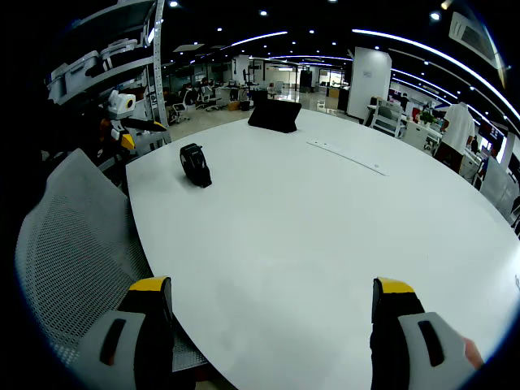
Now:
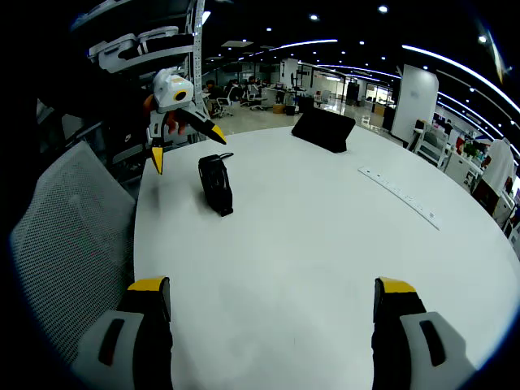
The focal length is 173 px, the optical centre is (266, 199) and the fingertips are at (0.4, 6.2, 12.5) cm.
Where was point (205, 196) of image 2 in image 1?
[188, 177]
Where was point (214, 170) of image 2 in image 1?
[194, 152]
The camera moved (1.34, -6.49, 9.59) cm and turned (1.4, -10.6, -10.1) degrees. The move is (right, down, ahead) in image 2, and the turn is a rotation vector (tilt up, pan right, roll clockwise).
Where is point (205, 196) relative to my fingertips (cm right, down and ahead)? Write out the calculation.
Same point in image 1: (188, 177)
Lens distortion: too large to triangulate
Depth ≈ 32.9 cm
Right of the camera ≈ -12.1 cm
Down from the camera ≈ -0.7 cm
Offset = (right, down, depth) - fingertips = (-12.1, -0.7, 32.9) - (0.4, 6.2, 12.5) = (-12.5, -6.9, 20.4) cm
Between the fingers? no
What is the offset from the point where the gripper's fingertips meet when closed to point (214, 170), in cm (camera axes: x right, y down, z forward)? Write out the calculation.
Same point in image 1: (194, 152)
Lens distortion: too large to triangulate
Depth ≈ 28.2 cm
Right of the camera ≈ -9.0 cm
Down from the camera ≈ -5.0 cm
Offset = (right, down, depth) - fingertips = (-9.0, -5.0, 28.2) - (0.4, 6.2, 12.5) = (-9.4, -11.2, 15.7) cm
Between the fingers? no
